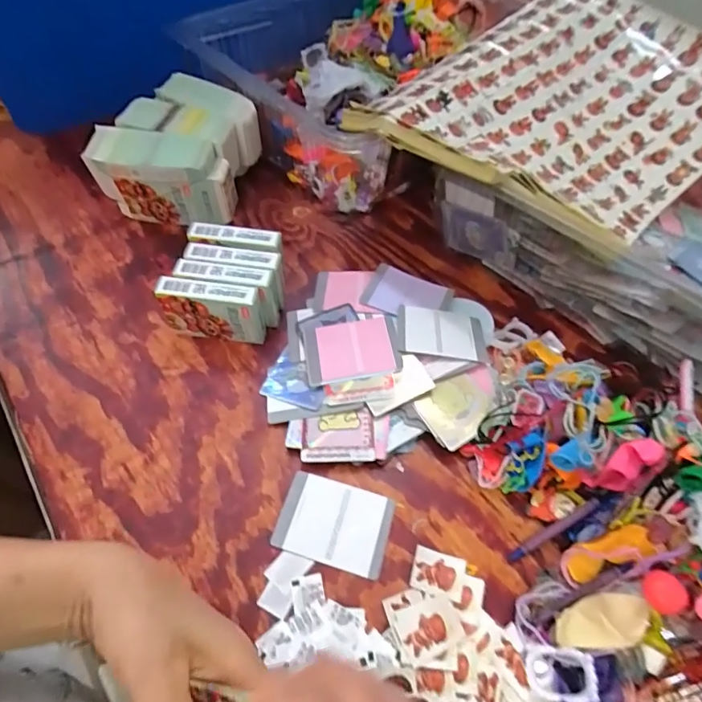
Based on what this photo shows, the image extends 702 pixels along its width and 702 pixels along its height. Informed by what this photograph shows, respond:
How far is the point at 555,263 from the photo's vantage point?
452 millimetres

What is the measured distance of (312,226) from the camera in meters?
0.576

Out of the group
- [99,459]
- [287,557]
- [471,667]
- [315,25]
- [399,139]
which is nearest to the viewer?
[471,667]

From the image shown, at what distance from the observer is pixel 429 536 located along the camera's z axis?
0.370 m

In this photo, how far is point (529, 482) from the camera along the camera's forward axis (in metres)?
0.370

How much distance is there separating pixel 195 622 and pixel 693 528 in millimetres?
323

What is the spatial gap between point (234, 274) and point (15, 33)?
0.360m

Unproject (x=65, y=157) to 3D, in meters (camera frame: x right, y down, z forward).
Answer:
(-0.372, -0.253, 0.597)

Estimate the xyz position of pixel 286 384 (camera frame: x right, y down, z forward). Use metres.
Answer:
(-0.061, 0.032, 0.435)

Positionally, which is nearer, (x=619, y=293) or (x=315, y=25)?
(x=619, y=293)

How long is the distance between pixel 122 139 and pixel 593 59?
0.556m

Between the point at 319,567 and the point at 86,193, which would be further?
the point at 86,193

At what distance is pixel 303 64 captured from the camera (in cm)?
70.5

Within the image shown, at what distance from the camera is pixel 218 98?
0.561 m

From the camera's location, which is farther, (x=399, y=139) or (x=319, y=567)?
(x=399, y=139)

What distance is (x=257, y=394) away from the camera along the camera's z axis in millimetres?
436

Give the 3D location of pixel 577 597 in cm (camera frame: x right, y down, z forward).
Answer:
(16.3, 17.7, 33.0)

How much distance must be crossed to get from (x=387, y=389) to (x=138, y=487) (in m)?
0.228

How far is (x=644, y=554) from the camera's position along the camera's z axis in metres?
0.325

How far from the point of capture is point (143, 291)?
0.505 meters

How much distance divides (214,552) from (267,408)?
0.416ft

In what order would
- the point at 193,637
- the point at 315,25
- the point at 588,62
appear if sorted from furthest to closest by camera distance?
the point at 315,25, the point at 588,62, the point at 193,637

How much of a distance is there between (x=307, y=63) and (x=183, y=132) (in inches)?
11.31
